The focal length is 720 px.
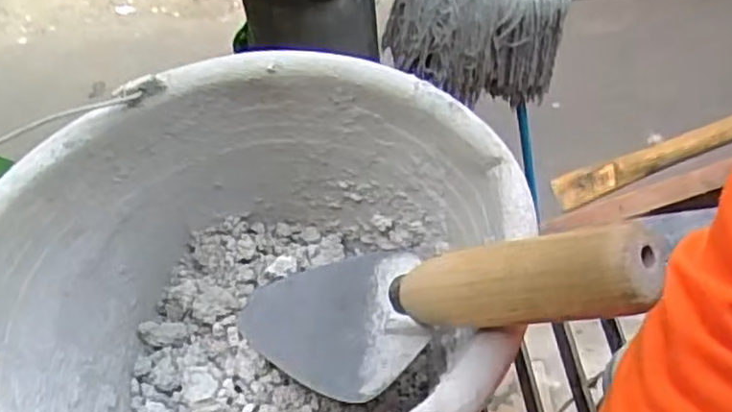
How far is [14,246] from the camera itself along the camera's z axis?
389 mm

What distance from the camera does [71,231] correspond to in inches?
16.51

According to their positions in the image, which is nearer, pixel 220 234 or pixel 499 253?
pixel 499 253

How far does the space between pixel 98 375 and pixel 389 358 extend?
193 mm

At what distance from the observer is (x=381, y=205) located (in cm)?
48.3

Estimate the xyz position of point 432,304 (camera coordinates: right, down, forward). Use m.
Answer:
(0.030, 0.044, 0.328)

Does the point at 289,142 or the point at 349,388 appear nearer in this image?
the point at 349,388

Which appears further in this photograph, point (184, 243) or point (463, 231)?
point (184, 243)

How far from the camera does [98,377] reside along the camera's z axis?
460 millimetres

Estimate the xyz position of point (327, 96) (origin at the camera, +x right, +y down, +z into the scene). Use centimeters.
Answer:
(-2.3, -6.5, 43.1)

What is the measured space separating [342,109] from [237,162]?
0.276ft

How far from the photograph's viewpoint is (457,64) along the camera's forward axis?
1.328 meters

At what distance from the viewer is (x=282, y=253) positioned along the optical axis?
1.696ft

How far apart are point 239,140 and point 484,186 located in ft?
0.520

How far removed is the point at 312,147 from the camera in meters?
0.465

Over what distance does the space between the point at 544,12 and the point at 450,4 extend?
183 mm

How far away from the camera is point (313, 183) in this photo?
1.614 feet

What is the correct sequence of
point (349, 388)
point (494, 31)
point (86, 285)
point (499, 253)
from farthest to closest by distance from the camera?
1. point (494, 31)
2. point (86, 285)
3. point (349, 388)
4. point (499, 253)

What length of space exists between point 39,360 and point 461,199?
0.850 ft

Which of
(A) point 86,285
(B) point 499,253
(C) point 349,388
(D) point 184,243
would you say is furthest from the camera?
(D) point 184,243

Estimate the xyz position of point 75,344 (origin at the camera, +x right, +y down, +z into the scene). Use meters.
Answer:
(-0.178, 0.085, 0.443)

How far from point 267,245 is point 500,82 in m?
0.984

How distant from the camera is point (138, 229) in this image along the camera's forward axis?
1.531 feet
